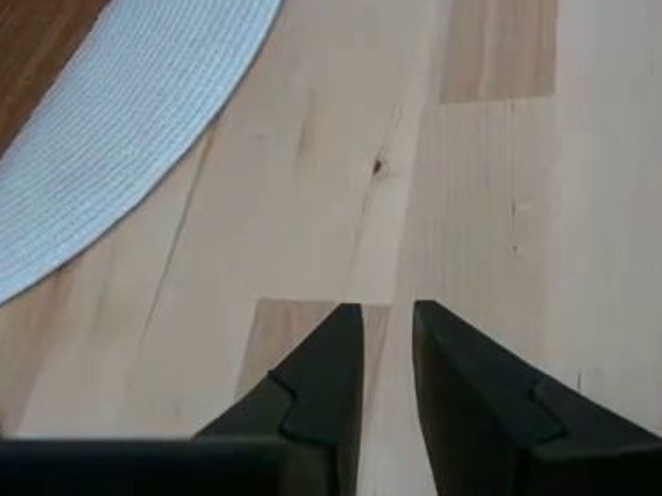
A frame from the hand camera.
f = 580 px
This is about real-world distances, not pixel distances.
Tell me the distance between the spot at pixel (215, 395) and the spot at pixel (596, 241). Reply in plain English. 12.6 cm or so.
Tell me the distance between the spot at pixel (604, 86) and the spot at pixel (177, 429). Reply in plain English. 17.6 cm or so.
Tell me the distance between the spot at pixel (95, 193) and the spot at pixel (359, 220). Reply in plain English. 12.6 cm or so.
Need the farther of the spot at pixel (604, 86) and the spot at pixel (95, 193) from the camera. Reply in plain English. The spot at pixel (95, 193).
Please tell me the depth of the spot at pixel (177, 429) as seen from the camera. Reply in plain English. About 18.9 cm.
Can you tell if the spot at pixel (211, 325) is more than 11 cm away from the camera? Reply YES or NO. YES
